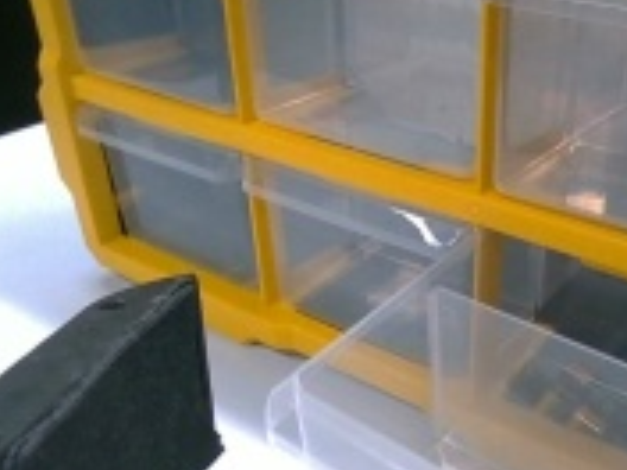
Which is nearer to the camera, would you say: the spot at pixel (333, 315) or the spot at pixel (561, 268)? the spot at pixel (561, 268)
How far does the camera sit from the spot at pixel (322, 26)? A rough figure will do. around 30 centimeters
Range to the spot at pixel (422, 461)? A rough figure will do. around 19 centimeters
